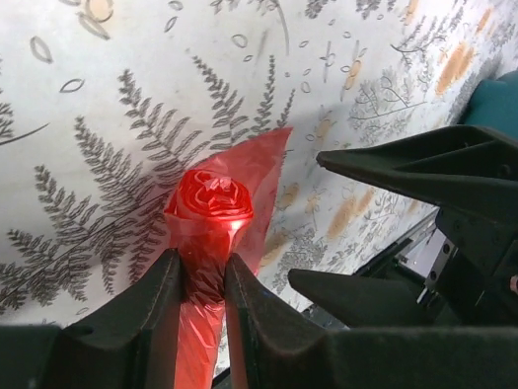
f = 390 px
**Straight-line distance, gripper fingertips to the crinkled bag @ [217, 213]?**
3.0 cm

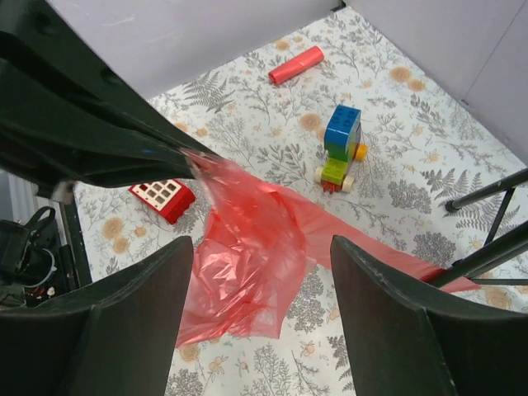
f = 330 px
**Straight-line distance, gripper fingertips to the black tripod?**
22.6 cm

